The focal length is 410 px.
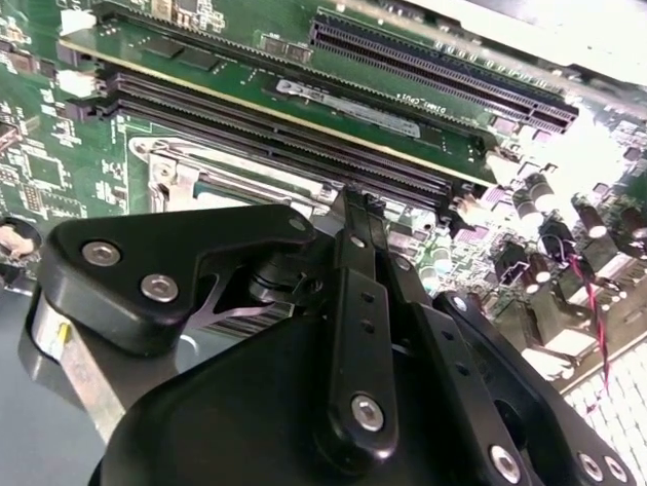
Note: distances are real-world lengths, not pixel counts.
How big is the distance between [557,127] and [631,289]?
0.081 metres

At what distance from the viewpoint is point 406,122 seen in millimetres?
134

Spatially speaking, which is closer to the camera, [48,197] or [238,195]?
[238,195]

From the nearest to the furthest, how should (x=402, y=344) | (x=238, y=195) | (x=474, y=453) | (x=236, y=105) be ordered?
(x=474, y=453), (x=402, y=344), (x=236, y=105), (x=238, y=195)

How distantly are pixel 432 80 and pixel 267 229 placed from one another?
71 millimetres

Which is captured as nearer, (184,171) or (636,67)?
(636,67)

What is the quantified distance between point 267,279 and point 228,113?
0.074 metres

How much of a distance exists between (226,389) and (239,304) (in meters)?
0.040

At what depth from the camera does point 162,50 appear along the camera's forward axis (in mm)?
121

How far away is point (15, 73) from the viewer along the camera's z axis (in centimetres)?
15.4

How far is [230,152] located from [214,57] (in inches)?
1.67

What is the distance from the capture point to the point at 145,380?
0.067 metres

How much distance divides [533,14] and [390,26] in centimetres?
4.1

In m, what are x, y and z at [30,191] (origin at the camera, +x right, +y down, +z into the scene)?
(-0.141, -0.025, 0.193)

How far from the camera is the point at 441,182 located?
15.6 cm

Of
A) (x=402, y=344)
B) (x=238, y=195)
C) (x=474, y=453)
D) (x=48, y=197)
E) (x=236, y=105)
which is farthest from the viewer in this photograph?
(x=48, y=197)

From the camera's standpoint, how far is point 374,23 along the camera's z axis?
127mm

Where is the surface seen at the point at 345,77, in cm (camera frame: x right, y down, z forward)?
(0.8, -5.7, 13.9)

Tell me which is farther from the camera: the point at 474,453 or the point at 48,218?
the point at 48,218

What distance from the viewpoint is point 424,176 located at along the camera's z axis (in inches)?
6.11

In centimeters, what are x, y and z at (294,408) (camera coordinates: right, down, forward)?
(-0.5, 2.7, 6.7)

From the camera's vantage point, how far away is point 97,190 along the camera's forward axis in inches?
7.36

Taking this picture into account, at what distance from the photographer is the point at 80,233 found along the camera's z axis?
0.074 meters
